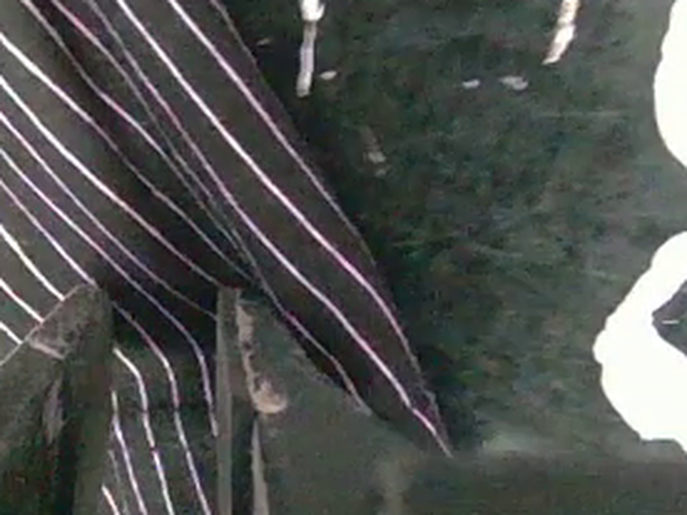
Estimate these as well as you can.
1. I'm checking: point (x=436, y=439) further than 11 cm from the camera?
yes
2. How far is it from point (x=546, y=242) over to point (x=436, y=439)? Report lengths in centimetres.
about 3.6 cm
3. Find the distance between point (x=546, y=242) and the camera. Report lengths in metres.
about 0.135 m
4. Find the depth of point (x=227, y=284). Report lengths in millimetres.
about 151 mm
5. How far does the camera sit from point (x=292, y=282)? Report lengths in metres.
about 0.146 m
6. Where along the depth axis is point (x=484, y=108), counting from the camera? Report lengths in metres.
about 0.126 m
